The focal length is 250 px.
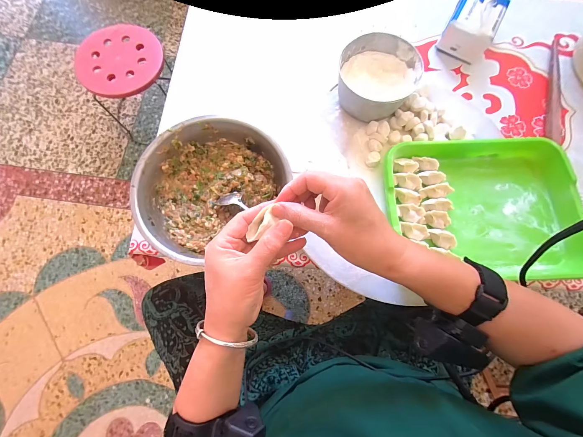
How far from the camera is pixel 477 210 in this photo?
0.443m

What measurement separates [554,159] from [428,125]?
8.90 inches

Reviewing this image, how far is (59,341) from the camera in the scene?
3.105ft

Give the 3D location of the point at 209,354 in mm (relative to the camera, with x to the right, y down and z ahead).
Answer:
(-75, 124, 227)

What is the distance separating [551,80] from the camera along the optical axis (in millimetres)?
527

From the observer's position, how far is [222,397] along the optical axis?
0.778 ft

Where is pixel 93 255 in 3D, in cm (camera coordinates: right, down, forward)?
(-82.2, 15.2, 103.1)

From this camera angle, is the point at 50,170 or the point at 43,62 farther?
the point at 43,62

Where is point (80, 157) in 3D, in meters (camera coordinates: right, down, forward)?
(-0.964, -0.278, 1.135)

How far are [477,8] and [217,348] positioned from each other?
0.736m

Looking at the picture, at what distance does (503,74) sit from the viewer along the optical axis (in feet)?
1.787

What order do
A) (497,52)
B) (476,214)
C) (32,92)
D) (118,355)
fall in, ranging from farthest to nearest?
(32,92) > (118,355) > (497,52) > (476,214)

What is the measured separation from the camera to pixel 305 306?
3.238 feet

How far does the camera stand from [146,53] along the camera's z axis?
0.926 m

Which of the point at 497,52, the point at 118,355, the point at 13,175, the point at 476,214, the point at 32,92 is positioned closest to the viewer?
the point at 476,214

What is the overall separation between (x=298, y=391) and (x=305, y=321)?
2.009ft

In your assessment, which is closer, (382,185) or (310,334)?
(382,185)

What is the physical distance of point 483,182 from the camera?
0.459 metres

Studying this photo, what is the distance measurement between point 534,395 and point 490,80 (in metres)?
0.599

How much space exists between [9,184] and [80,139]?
1.138ft

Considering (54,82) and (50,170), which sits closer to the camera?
(50,170)

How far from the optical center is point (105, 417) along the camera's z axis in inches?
34.58

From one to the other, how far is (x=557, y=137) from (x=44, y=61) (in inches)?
80.77
